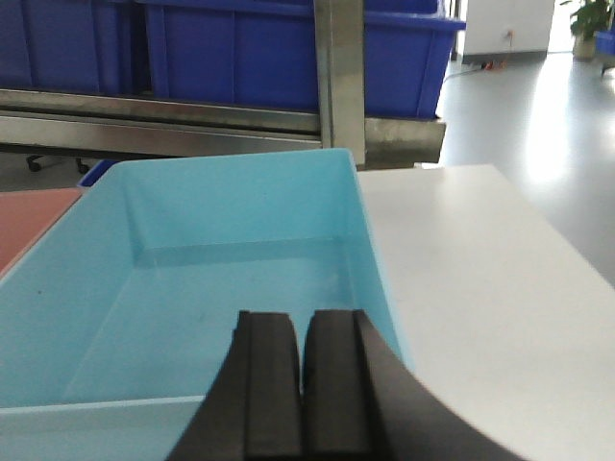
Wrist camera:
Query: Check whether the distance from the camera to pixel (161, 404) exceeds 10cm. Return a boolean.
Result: true
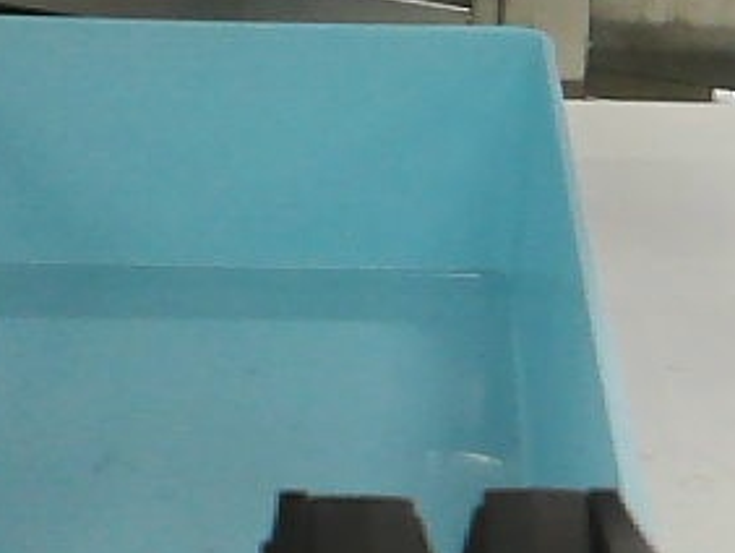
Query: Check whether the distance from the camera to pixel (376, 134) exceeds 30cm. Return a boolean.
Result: true
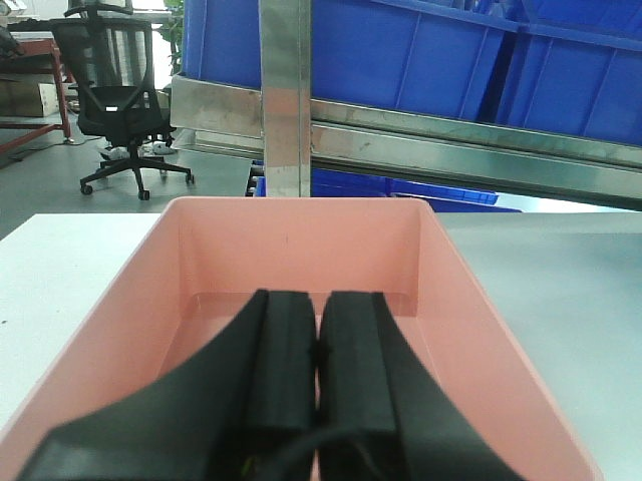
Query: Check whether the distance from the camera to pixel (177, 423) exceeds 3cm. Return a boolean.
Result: true
